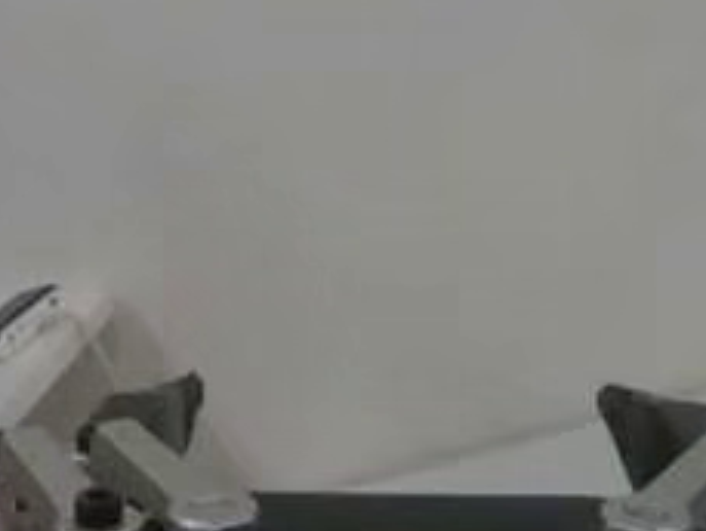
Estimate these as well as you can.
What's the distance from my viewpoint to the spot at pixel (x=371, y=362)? 30.1in
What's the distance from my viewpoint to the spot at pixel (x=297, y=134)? 28.1in
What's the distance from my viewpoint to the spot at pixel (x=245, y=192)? 28.9in
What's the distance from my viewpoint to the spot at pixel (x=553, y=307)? 28.6in
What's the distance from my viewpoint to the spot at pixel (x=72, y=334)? 28.1in
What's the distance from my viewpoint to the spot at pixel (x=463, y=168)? 27.6in
